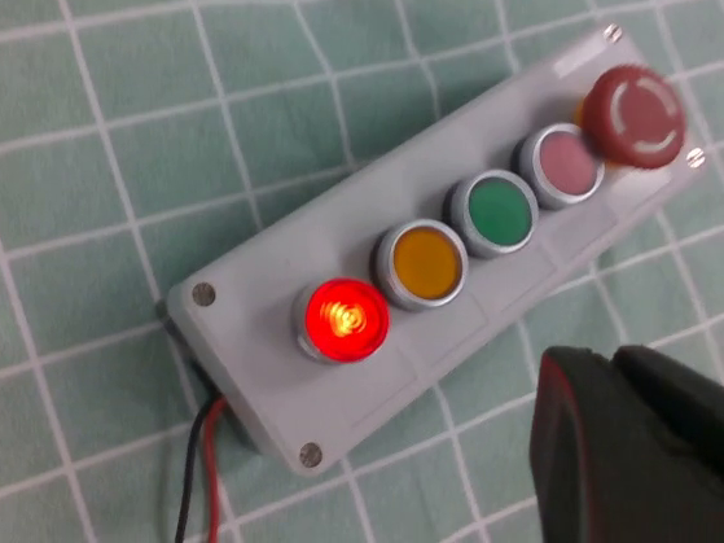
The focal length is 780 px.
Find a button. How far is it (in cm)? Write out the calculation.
Location: (633, 114)
Opposite edges: (597, 80), (674, 157)
Span in pixels = √((674 - 597)² + (157 - 80)²) = 109 px
True span ≈ 3.7 cm
Distance = focal length × true span / span in pixels = 780 × 3.7 / 109 = 26.5 cm
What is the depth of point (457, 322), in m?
0.253
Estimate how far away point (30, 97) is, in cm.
29.4
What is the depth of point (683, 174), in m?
0.299
